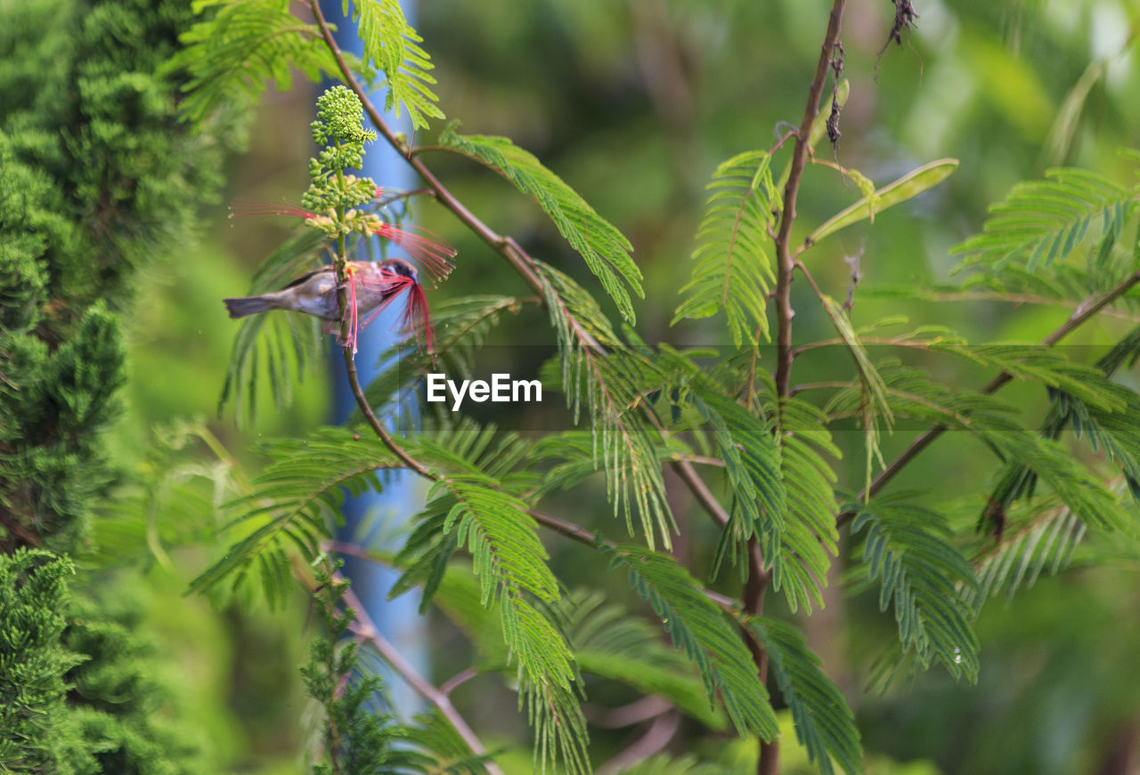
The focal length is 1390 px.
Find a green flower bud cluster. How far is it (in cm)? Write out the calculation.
Location: (333, 165)
Edge pixels: (337, 235), (340, 85)
Apparent size = sqrt((340 - 337)**2 + (235 - 85)**2) = 150 px
True size ~ 7.3 cm
Distance = focal length * true size / apparent size = 1390 * 7.3 / 150 = 67.6 cm
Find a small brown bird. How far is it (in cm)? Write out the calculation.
Location: (362, 297)
Edge pixels: (223, 300), (423, 295)
Apparent size = sqrt((423 - 223)**2 + (300 - 295)**2) = 200 px
True size ~ 10.5 cm
Distance = focal length * true size / apparent size = 1390 * 10.5 / 200 = 73.0 cm
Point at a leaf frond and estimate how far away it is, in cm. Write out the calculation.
Location: (734, 248)
Edge pixels: (734, 344), (745, 153)
Apparent size = sqrt((745 - 734)**2 + (344 - 153)**2) = 191 px
True size ~ 10.5 cm
Distance = focal length * true size / apparent size = 1390 * 10.5 / 191 = 76.4 cm
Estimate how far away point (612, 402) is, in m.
0.74
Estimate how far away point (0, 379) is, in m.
0.77
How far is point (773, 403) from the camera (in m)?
0.79
